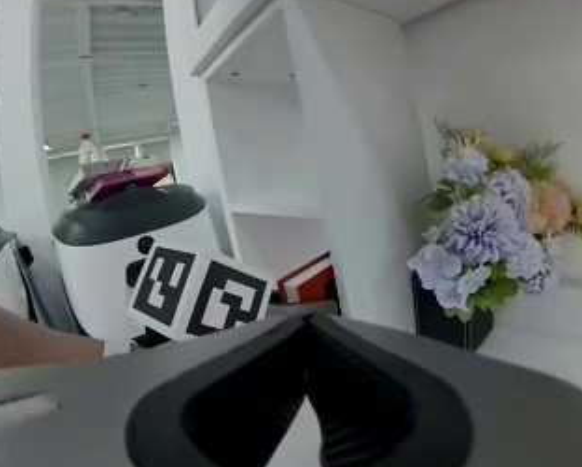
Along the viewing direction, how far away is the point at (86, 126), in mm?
From the lens, the point at (86, 126) is about 3285 mm away.
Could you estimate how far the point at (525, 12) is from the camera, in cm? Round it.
The distance from the camera to the point at (525, 12) is 22 cm.
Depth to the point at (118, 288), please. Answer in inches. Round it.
Measured from the camera, the point at (118, 288) is 29 in away.
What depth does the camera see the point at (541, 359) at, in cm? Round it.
The distance from the camera to the point at (541, 359) is 28 cm.
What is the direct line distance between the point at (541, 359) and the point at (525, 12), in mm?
In the real scene, the point at (541, 359) and the point at (525, 12) are separated by 455 mm, point to point.
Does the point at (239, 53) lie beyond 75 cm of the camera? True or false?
False.
